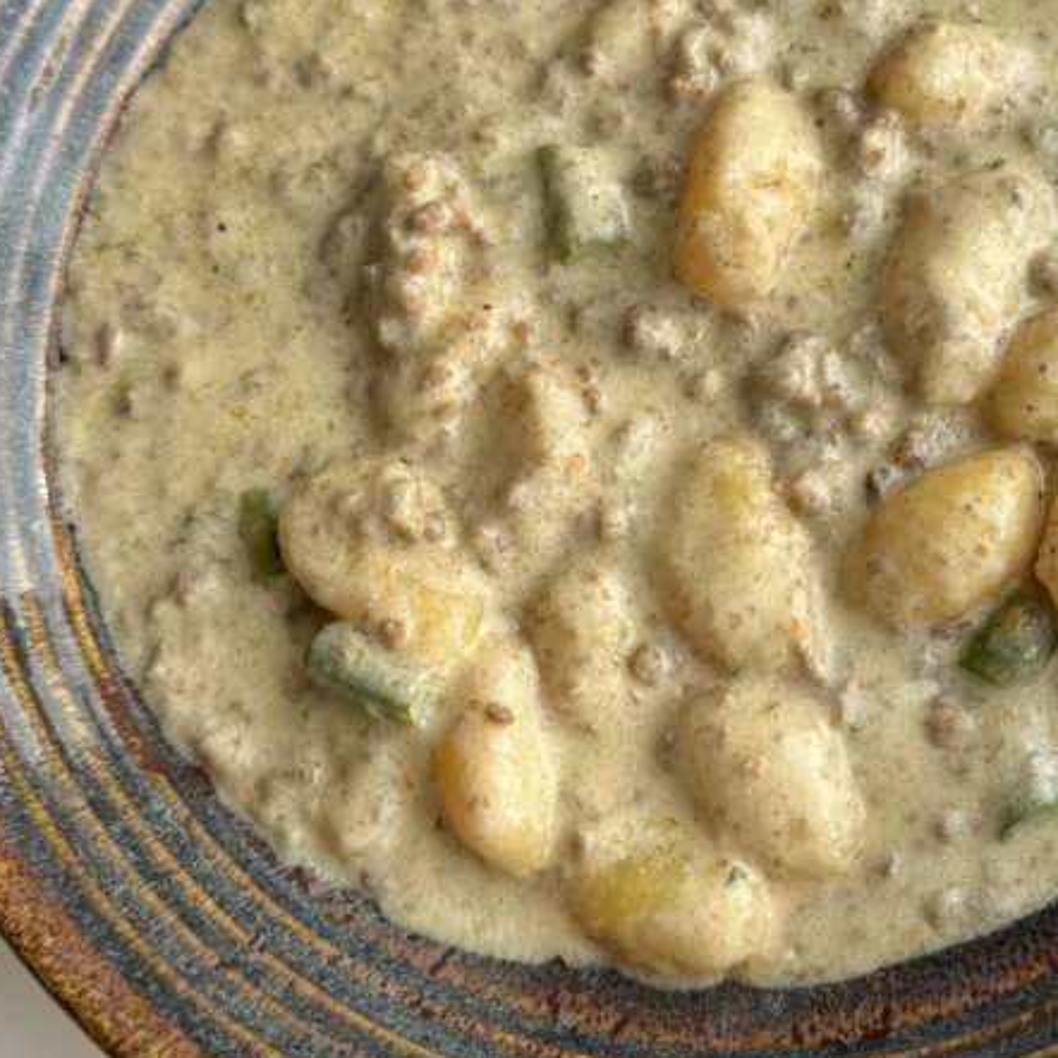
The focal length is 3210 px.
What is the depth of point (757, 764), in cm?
43.7
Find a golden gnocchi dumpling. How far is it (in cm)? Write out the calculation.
Pixel: (499, 762)
Opposite edges: (496, 635), (508, 874)
Span in the image = √((508 - 496)² + (874 - 635)²) = 239 px
True span ≈ 3.3 cm
Depth = focal length × true span / span in the image = 3210 × 3.3 / 239 = 44.3 cm
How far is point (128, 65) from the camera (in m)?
0.472
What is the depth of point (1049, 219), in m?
0.459
